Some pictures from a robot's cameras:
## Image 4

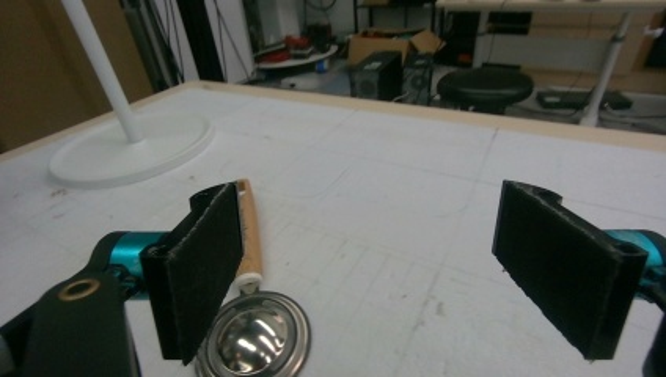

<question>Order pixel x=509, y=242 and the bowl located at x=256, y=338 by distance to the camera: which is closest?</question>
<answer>pixel x=509, y=242</answer>
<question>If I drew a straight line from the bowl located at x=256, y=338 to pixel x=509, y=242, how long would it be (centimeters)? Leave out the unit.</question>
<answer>18.0</answer>
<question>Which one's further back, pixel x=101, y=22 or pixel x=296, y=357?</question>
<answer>pixel x=101, y=22</answer>
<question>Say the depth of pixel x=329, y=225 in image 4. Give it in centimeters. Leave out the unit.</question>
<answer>30.8</answer>
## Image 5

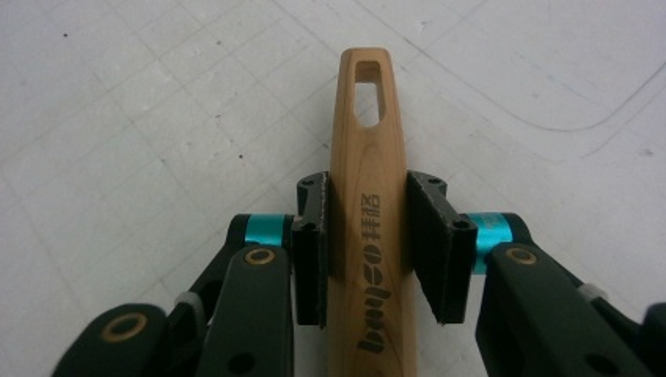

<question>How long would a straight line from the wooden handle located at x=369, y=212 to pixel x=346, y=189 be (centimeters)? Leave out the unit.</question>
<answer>0.8</answer>
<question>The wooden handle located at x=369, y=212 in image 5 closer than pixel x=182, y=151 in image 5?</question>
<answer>Yes</answer>
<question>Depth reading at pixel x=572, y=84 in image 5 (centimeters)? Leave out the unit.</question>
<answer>12.9</answer>
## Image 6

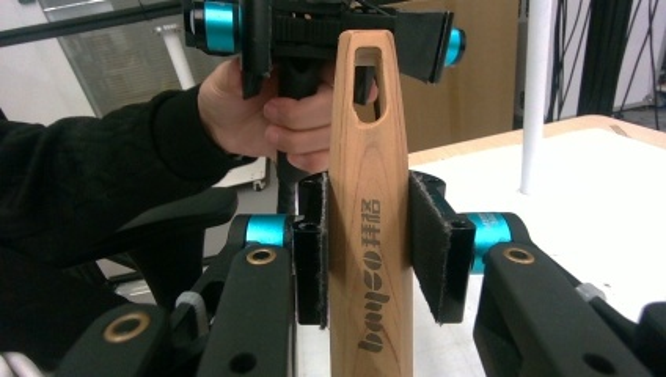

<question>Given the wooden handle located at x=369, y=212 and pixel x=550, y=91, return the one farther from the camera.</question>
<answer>pixel x=550, y=91</answer>
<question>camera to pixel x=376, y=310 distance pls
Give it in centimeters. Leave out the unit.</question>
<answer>8.6</answer>
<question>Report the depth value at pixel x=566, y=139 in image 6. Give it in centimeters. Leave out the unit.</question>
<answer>54.6</answer>
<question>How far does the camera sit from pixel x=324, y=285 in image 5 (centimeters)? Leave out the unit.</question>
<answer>7.3</answer>
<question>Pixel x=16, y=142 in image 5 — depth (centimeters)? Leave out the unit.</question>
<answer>13.1</answer>
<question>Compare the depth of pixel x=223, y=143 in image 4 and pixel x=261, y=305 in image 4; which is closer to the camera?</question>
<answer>pixel x=261, y=305 in image 4</answer>
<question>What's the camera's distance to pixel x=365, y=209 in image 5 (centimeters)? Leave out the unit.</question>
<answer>8.3</answer>
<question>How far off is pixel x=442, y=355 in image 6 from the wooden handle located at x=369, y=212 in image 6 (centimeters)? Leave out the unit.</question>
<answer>21.4</answer>
